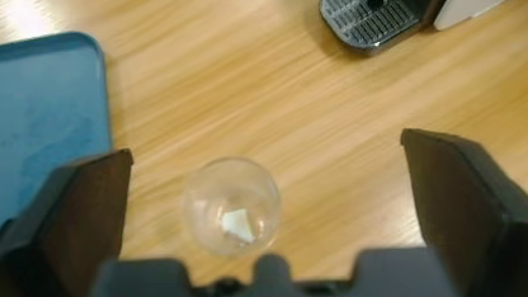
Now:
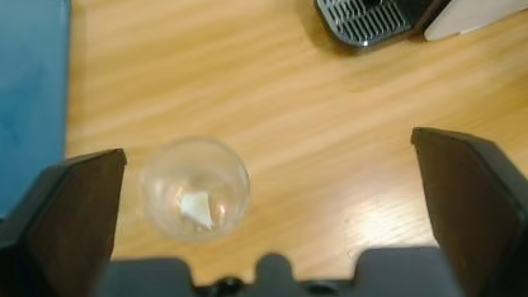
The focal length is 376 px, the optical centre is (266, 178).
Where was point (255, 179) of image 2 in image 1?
[288, 190]
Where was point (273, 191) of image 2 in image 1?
[306, 198]
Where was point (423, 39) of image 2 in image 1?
[434, 30]
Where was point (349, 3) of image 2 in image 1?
[354, 9]
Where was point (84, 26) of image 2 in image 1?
[117, 74]
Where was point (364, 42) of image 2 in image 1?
[375, 43]
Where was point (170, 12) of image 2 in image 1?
[190, 48]
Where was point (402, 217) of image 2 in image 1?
hidden
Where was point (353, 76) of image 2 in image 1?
[370, 77]
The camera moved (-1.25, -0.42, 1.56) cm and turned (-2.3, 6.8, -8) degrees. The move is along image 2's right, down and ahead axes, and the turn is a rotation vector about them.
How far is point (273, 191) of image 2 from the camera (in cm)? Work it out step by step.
Match in image 1: (306, 198)
Lens distortion: small
Without the rotation = (306, 198) rotated by (2.3, -6.8, 8) degrees = (259, 185)
Shift in x = 259 - 273 = -14 px
Pixels from centre = 259 - 266 = -7 px
Depth = (focal length * move right - pixels from centre * move ahead) / shift = (376 * (-1.25) - (-7) * 1.56) / (-14) = (-470 - (-10.92)) / (-14) = -459.08 / (-14) = 32.8 cm
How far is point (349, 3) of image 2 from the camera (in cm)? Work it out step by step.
Match in image 1: (354, 9)
Lens distortion: small
Without the rotation = (354, 9) rotated by (2.3, -6.8, 8) degrees = (333, 6)
Shift in x = 333 - 349 = -16 px
Pixels from centre = 333 - 266 = 67 px
Depth = (focal length * move right - pixels from centre * move ahead) / shift = (376 * (-1.25) - 67 * 1.56) / (-16) = (-470 - 104.52) / (-16) = -574.52 / (-16) = 35.9 cm
